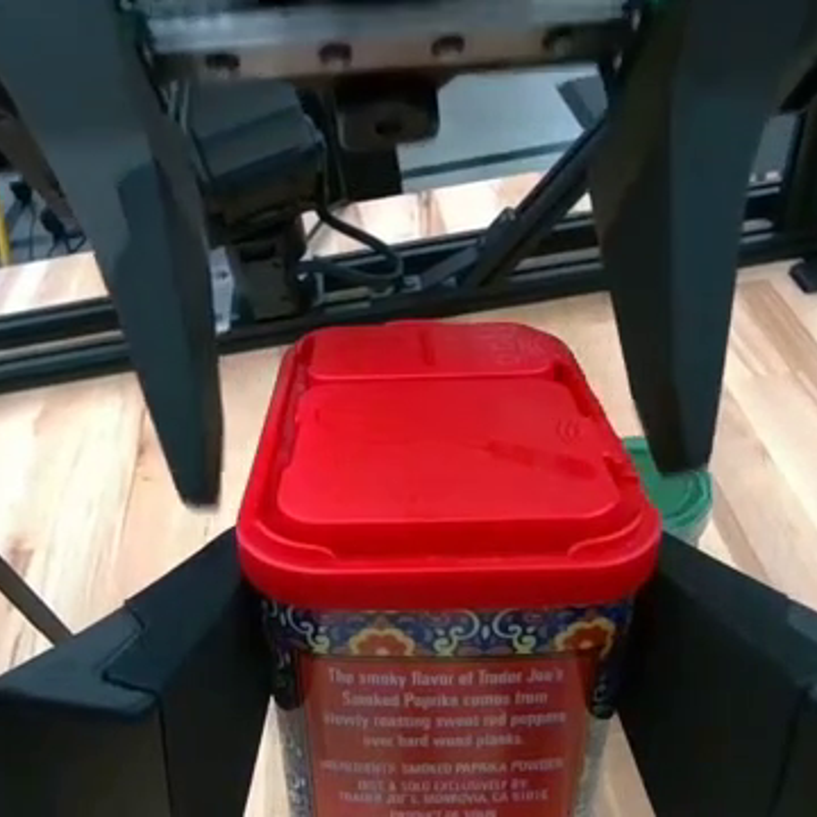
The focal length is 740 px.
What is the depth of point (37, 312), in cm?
56.7
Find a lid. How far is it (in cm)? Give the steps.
Location: (445, 495)
Endpoints: (255, 466), (632, 466)
Span in pixels = 632 − 255 = 377 px
True span ≈ 4.3 cm
Depth = focal length × true span / span in pixels = 740 × 4.3 / 377 = 8.4 cm
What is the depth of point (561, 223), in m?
0.540
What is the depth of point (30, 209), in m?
2.860
